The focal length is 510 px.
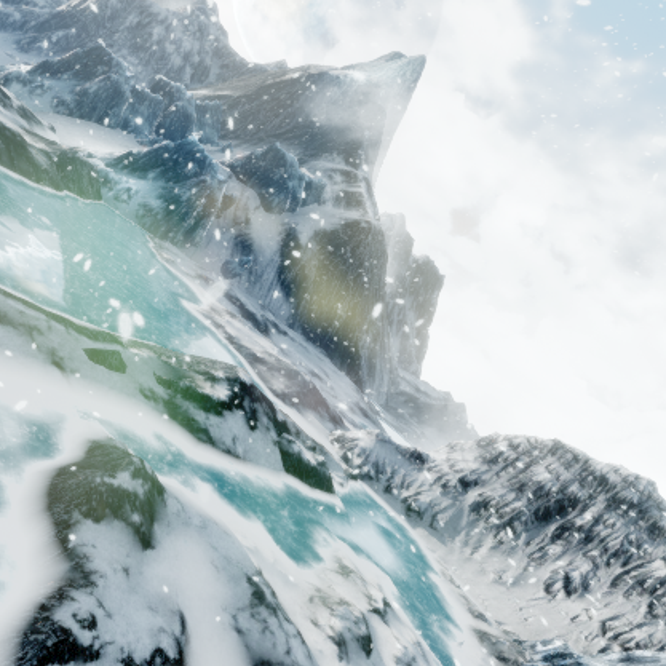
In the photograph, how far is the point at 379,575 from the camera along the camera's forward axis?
9993mm

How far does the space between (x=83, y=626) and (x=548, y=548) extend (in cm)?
1441

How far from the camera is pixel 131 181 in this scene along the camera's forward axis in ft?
88.1

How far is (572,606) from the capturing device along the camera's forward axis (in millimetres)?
14263

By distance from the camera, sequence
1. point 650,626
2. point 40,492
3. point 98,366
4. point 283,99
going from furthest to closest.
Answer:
point 283,99 > point 650,626 > point 98,366 > point 40,492

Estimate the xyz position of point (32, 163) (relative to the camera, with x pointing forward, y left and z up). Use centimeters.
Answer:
(1645, 1067, 602)

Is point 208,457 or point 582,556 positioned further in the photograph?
point 582,556

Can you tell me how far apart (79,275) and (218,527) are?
27.7 ft

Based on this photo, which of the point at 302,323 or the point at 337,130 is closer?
the point at 302,323

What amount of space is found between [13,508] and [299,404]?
478 inches

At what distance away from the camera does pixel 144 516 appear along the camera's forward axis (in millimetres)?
5474

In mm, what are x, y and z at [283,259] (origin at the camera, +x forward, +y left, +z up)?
(34992, 3635, 5244)

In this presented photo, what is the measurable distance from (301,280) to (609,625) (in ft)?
84.3

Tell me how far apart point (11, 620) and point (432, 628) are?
8.24 m

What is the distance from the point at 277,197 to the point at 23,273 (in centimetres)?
2887

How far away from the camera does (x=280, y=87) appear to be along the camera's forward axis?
172 feet

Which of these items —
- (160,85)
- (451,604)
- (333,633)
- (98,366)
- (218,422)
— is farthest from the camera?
(160,85)

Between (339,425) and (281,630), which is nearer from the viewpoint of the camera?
(281,630)

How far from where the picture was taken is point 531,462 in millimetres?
17522

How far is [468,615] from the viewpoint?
1188 cm

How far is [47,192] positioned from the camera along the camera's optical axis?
1668 cm

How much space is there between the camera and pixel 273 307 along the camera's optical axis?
32.7 meters

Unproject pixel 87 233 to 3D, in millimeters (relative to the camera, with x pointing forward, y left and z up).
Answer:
(17023, 8823, 3564)
